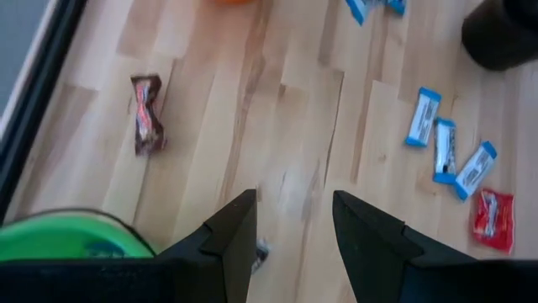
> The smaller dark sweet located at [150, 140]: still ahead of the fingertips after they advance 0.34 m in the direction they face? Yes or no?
no
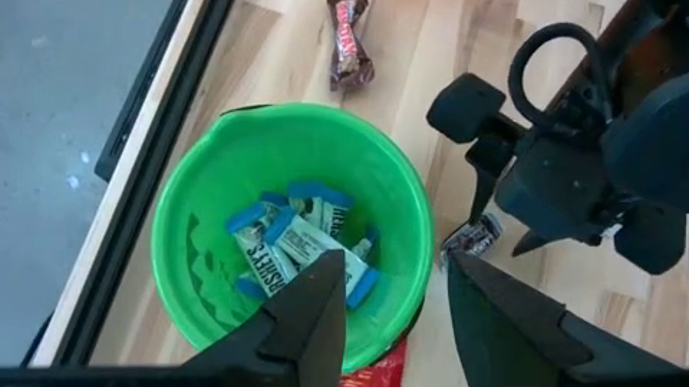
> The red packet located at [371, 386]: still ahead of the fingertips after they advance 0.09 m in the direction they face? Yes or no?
yes
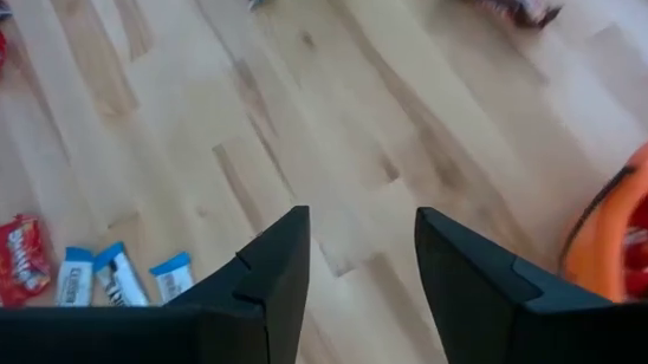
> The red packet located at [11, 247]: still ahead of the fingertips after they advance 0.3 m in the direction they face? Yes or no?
no
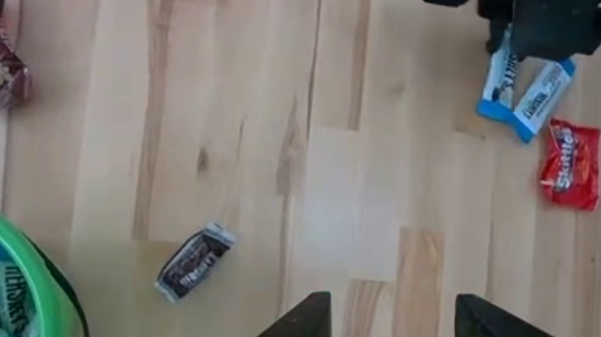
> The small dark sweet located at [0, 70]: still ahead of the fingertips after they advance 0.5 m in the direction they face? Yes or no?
no
